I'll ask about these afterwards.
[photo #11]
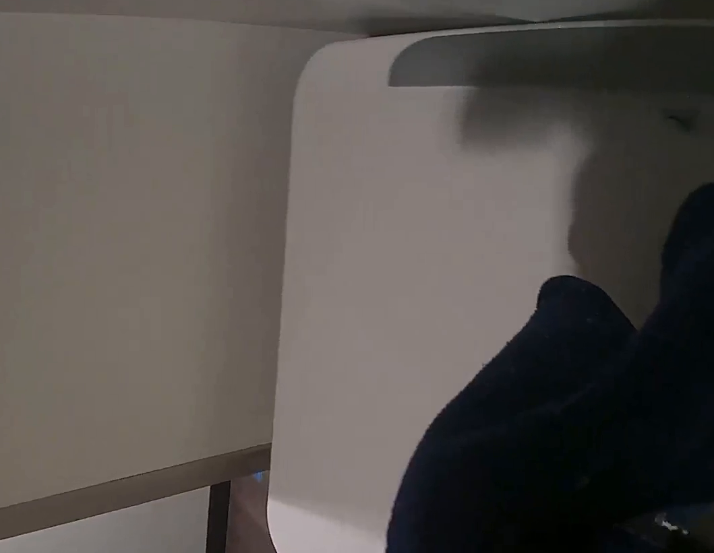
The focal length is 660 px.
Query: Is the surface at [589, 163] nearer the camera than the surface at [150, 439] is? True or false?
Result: True.
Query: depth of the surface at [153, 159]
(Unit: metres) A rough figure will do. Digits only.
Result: 0.56
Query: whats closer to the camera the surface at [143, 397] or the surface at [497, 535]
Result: surface at [497, 535]
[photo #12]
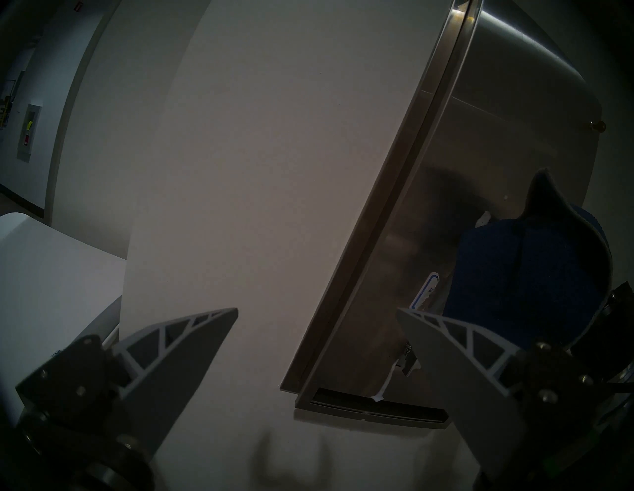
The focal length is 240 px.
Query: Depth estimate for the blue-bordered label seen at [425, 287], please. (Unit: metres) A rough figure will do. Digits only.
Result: 0.30
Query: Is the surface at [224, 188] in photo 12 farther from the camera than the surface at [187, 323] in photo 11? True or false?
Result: False.
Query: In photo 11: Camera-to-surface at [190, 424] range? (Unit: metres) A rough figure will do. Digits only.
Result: 0.66
